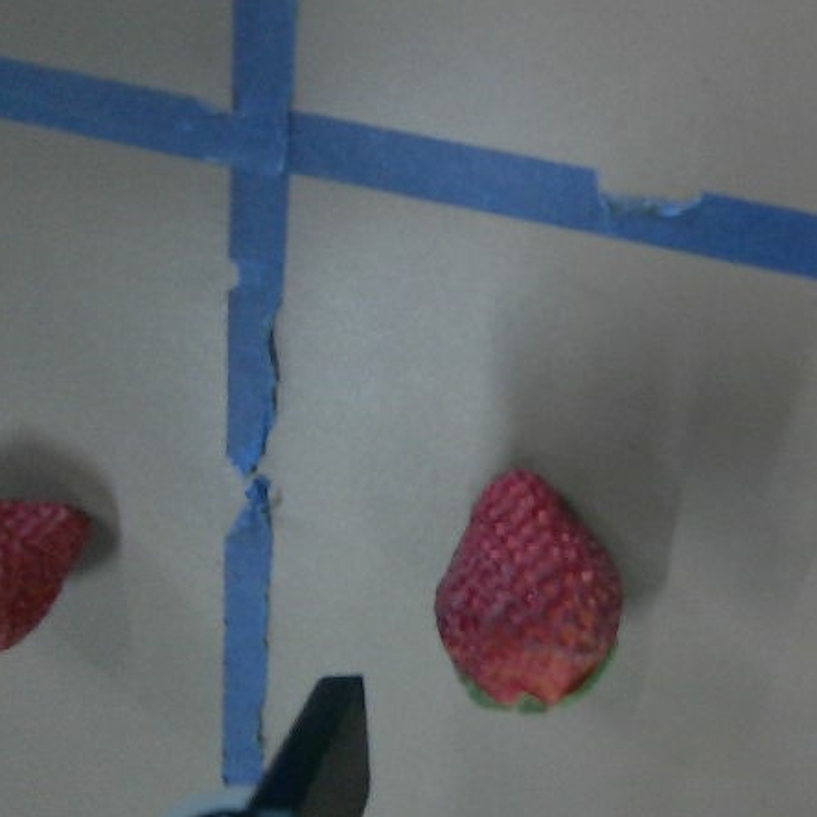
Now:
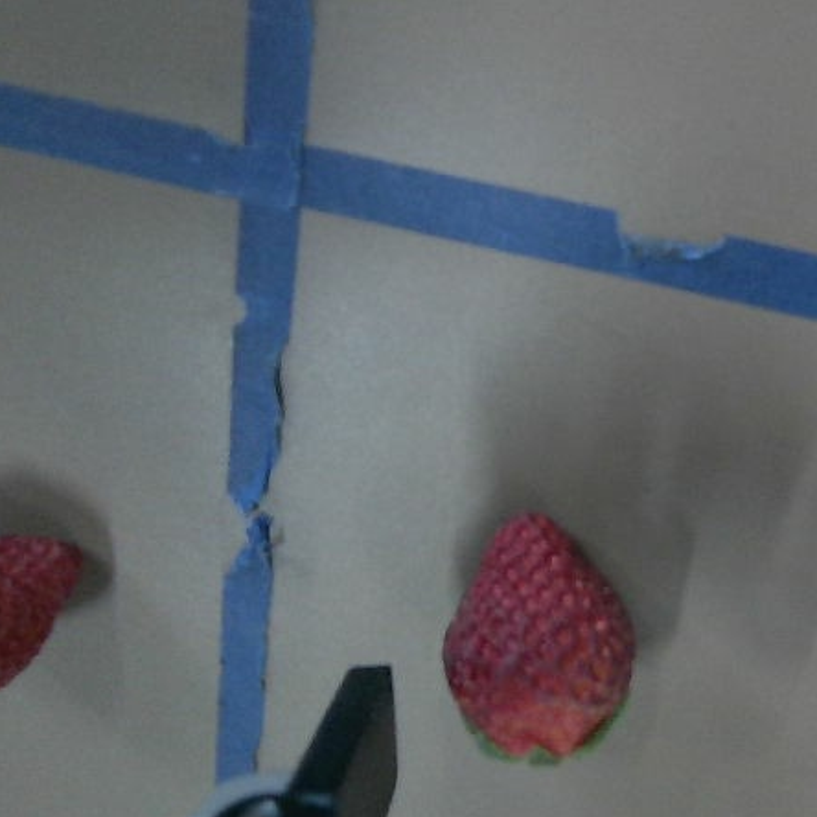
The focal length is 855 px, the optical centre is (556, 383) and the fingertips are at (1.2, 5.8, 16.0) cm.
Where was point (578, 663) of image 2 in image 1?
[564, 613]
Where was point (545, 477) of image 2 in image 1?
[533, 434]
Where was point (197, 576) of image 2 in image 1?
[200, 538]
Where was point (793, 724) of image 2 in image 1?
[782, 676]
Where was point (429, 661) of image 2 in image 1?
[425, 615]
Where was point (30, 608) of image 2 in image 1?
[39, 569]
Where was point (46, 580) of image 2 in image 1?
[54, 543]
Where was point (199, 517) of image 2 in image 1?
[200, 481]
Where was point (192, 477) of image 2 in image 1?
[192, 441]
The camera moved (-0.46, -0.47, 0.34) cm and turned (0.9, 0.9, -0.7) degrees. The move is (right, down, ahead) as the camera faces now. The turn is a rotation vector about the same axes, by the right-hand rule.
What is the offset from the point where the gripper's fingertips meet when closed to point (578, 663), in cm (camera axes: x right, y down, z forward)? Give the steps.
In image 1: (564, 613)
Lens distortion: small
Corrected for the turn = (564, 613) rotated by (-0.9, -0.9, 0.7) degrees = (548, 627)
Shift in y = 627 - 663 = -36 px
Pixels from centre = 627 - 383 = 244 px
Depth = (focal length * move down - pixels from centre * move ahead) / shift = (855 * (-0.47) - 244 * 0.34) / (-36) = (-401.85 - 82.96) / (-36) = -484.81 / (-36) = 13.5 cm
Right of the camera = (x - centre x) * depth / focal length = (578 - 556) * 13.5 / 855 = 0.3 cm
Down from the camera = (y - centre y) * depth / focal length = (663 - 383) * 13.5 / 855 = 4.4 cm
Offset = (right, down, depth) - fingertips = (0.3, 4.4, 13.5) - (1.2, 5.8, 16.0) = (-0.9, -1.4, -2.5) cm
Is that point where the fingertips would close? maybe
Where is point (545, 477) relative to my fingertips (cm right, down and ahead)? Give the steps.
In image 1: (533, 434)
Lens distortion: small
Corrected for the turn = (533, 434) rotated by (-0.9, -0.9, 0.7) degrees = (519, 447)
Shift in y = 447 - 477 = -30 px
Pixels from centre = 447 - 383 = 64 px
Depth = (focal length * move down - pixels from centre * move ahead) / shift = (855 * (-0.47) - 64 * 0.34) / (-30) = (-401.85 - 21.76) / (-30) = -423.61 / (-30) = 14.1 cm
Right of the camera = (x - centre x) * depth / focal length = (545 - 556) * 14.1 / 855 = -0.2 cm
Down from the camera = (y - centre y) * depth / focal length = (477 - 383) * 14.1 / 855 = 1.6 cm
Offset = (right, down, depth) - fingertips = (-0.2, 1.6, 14.1) - (1.2, 5.8, 16.0) = (-1.4, -4.2, -1.9) cm
Is that point where the fingertips would close? no
